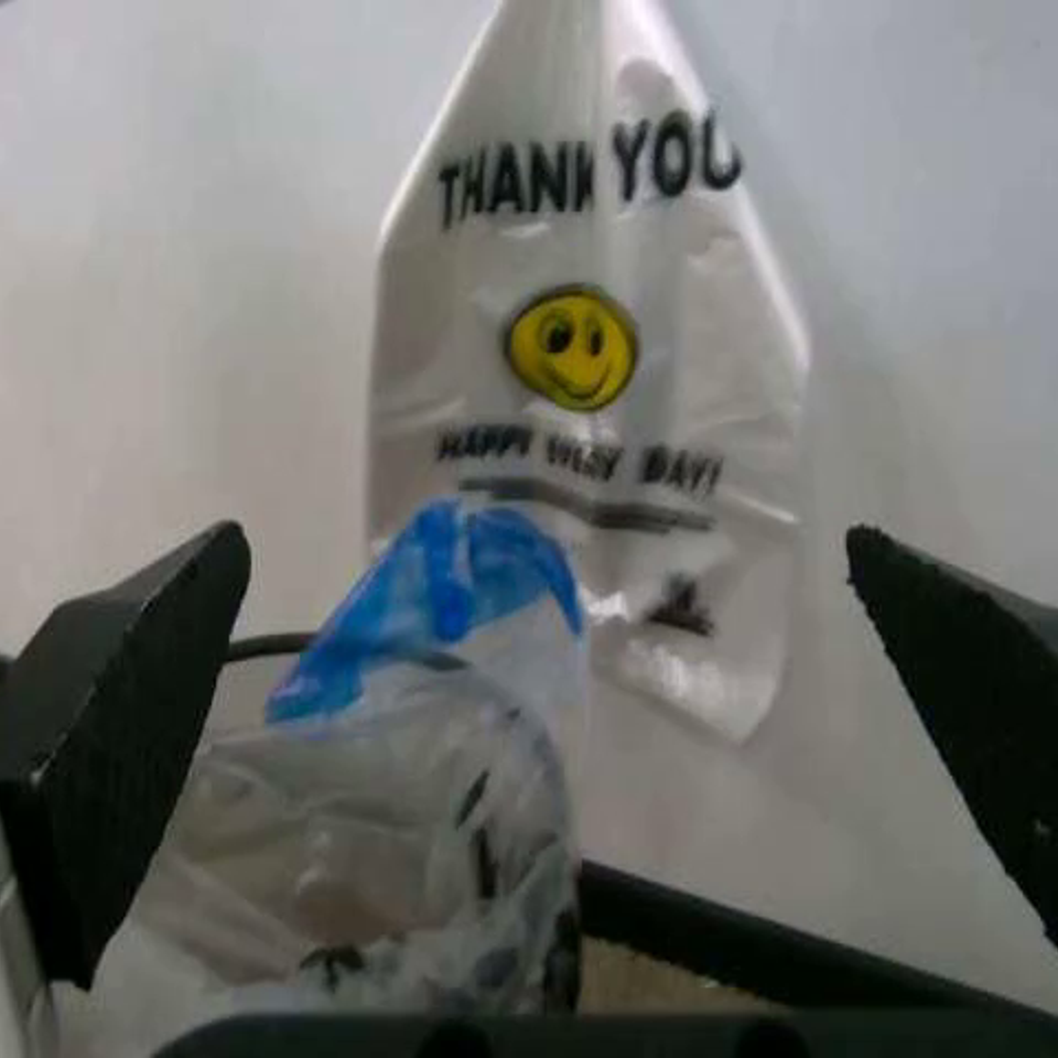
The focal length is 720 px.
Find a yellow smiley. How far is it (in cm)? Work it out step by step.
Location: (571, 342)
Opposite edges: (524, 308), (625, 384)
Apparent size = sqrt((625 - 524)**2 + (384 - 308)**2) = 126 px
Actual size ~ 8.7 cm
Distance from the camera = focal length * actual size / apparent size = 720 * 8.7 / 126 = 49.7 cm
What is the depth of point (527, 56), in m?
0.458
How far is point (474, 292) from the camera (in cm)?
50.8
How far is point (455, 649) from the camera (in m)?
0.351
